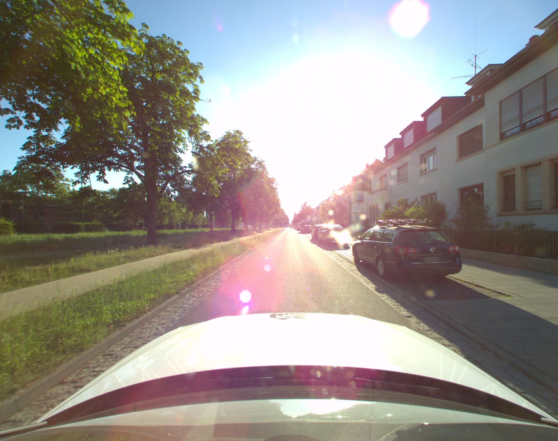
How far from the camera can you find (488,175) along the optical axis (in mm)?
10171

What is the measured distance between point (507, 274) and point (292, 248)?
10256 millimetres

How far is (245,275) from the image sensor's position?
284 inches

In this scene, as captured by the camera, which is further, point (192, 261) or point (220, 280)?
point (192, 261)

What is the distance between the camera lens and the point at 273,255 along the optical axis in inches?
470

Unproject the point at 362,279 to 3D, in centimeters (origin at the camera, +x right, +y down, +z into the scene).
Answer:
(235, 165, 643)

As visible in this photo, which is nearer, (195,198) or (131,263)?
(131,263)

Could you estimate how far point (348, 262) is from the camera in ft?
30.8

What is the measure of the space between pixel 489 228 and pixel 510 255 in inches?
81.4

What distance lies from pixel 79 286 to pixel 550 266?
40.2 ft

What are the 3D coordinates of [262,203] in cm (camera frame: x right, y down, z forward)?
(-293, -307, 4260)

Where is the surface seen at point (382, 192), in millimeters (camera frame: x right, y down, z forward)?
(9981, -2672, 22182)

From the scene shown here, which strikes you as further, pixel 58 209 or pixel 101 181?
pixel 58 209

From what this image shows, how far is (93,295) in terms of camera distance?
4813 millimetres

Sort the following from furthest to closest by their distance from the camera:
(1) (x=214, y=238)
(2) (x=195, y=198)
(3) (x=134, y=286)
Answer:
(2) (x=195, y=198)
(1) (x=214, y=238)
(3) (x=134, y=286)

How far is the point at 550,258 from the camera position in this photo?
20.9ft

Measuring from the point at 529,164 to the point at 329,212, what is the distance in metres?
30.7

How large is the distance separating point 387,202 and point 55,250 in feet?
80.1

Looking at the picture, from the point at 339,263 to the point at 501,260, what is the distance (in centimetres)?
523

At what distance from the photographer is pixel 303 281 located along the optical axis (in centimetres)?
637

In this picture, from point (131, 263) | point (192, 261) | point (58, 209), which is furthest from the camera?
point (58, 209)

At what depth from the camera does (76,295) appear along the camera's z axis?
4541 mm

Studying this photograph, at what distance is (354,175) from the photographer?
3942 centimetres
